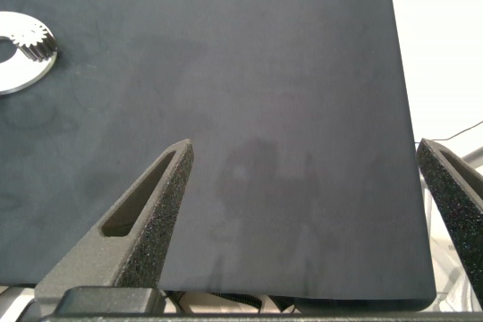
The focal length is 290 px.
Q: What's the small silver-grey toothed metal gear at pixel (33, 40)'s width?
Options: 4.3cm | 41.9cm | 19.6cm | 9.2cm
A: 4.3cm
